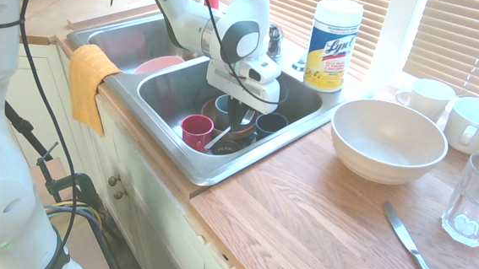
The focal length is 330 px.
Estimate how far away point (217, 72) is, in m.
0.808
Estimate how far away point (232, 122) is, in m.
0.844
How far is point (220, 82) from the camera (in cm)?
80.9
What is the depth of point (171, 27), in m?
0.657
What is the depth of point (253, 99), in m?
0.750
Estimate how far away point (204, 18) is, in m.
0.622
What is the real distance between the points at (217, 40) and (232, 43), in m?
0.028
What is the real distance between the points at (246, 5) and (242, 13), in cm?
2.0
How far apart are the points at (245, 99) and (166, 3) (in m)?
0.285
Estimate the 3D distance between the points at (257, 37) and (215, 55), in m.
0.093
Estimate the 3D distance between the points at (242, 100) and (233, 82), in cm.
4.8
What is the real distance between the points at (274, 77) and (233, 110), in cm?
15.7
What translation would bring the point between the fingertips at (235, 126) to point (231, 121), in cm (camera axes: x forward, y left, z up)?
-1.3, 1.2, 1.3
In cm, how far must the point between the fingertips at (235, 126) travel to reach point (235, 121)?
2.9
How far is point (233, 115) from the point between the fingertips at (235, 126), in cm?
3.9
